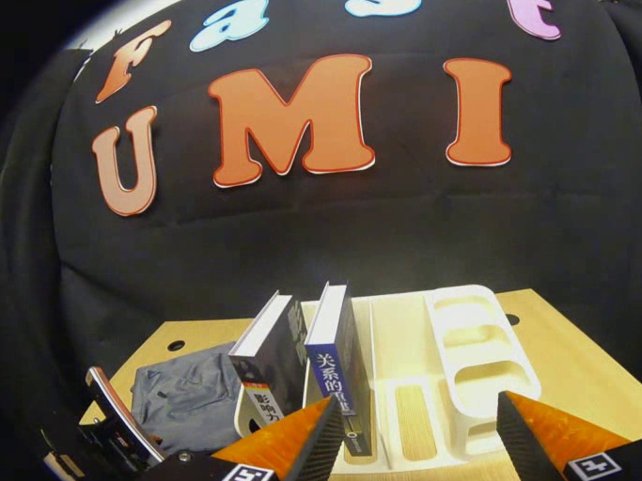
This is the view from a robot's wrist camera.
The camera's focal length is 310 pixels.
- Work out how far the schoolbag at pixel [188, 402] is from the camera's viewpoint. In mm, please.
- 454 millimetres
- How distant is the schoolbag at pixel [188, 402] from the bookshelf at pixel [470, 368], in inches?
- 19.6 inches
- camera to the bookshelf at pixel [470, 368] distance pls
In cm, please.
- 28.2 centimetres
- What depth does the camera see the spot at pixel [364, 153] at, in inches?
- 23.8 inches
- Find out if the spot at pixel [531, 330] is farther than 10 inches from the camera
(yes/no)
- yes
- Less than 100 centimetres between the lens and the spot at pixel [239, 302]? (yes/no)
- yes
